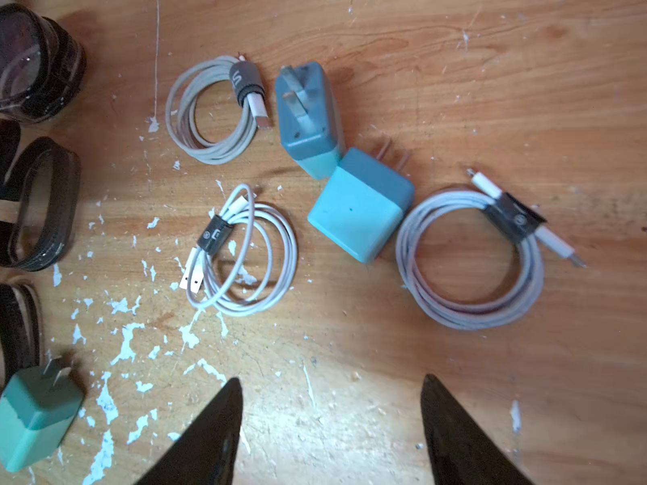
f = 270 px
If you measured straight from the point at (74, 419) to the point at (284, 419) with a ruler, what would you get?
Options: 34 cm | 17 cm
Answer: 17 cm
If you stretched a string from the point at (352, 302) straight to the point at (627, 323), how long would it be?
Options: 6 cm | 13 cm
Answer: 13 cm
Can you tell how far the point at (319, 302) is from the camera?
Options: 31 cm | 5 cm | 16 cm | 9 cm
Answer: 16 cm
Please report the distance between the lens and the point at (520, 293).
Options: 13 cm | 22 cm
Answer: 13 cm
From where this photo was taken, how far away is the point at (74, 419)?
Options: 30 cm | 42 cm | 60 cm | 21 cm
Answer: 21 cm
